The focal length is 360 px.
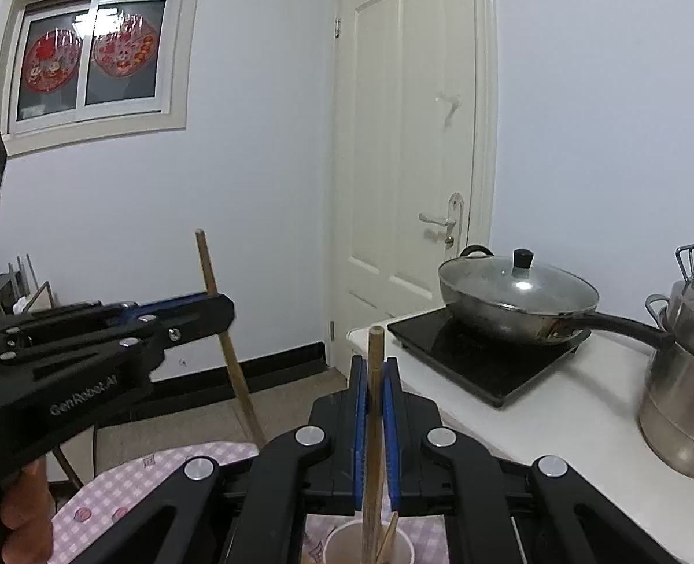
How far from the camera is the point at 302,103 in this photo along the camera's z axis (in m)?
1.559

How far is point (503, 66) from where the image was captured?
78.3 cm

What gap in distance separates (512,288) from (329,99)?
4.515ft

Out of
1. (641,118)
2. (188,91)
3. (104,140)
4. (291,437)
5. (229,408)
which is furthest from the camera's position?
(229,408)

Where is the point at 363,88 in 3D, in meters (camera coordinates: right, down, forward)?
(0.059, -0.813, 1.348)

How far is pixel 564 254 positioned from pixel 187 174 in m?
1.455

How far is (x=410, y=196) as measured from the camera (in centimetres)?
122.4

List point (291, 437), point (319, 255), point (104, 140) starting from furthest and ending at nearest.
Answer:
point (319, 255) > point (104, 140) > point (291, 437)

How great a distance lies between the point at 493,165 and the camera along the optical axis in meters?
0.892

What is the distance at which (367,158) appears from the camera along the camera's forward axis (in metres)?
1.399

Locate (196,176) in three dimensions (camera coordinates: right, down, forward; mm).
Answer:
(-671, -460, 1436)

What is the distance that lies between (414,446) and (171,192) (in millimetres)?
1597

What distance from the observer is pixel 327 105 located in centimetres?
158.8

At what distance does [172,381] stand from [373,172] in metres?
1.390

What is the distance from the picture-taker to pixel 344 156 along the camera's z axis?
1547mm

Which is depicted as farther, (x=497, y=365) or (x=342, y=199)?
(x=342, y=199)

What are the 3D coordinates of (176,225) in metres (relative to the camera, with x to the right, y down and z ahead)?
(-0.762, -0.246, 1.455)

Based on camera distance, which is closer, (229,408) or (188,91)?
(188,91)

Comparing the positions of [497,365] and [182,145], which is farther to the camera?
[182,145]

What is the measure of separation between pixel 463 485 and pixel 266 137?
5.517 ft

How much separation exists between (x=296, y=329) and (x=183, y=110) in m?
1.245

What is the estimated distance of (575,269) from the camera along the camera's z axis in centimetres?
73.5

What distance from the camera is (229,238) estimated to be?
5.236 feet
